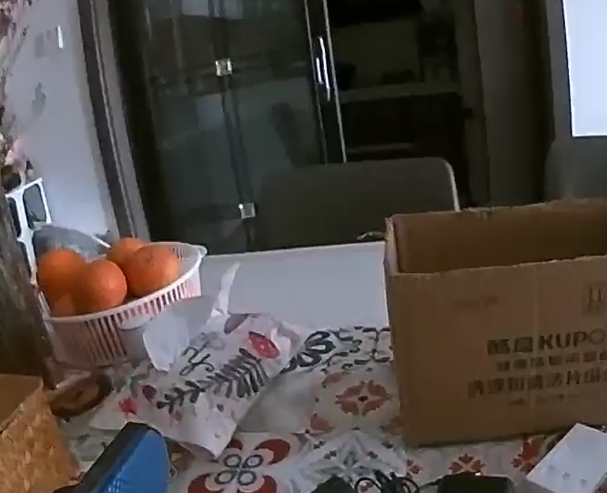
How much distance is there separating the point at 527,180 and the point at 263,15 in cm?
105.8

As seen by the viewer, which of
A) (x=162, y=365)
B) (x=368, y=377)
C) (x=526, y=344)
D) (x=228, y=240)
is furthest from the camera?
(x=228, y=240)

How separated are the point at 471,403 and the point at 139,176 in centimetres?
182.4

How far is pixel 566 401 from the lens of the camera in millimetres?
384

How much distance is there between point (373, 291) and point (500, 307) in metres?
0.366

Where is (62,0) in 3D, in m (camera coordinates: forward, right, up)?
(1.742, -0.895, 0.871)

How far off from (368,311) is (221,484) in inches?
12.32

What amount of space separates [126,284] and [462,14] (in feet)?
4.956

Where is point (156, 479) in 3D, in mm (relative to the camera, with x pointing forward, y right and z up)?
(106, -32, -47)

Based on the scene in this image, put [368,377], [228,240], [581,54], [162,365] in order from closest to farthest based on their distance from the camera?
[162,365] < [368,377] < [581,54] < [228,240]

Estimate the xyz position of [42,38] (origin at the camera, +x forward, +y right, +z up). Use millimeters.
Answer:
(1804, -986, 755)

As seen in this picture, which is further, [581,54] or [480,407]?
[581,54]

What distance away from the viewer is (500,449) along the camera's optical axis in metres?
0.401

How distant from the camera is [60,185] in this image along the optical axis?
198.1 cm

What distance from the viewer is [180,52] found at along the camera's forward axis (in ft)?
6.030

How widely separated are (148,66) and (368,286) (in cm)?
147.4

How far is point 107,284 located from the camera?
0.630 m

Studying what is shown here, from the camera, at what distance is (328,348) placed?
23.89 inches

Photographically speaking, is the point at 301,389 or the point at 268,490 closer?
the point at 268,490

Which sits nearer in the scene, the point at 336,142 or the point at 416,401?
the point at 416,401

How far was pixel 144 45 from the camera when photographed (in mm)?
1853

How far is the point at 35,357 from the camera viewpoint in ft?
1.869

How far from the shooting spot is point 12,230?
552 millimetres
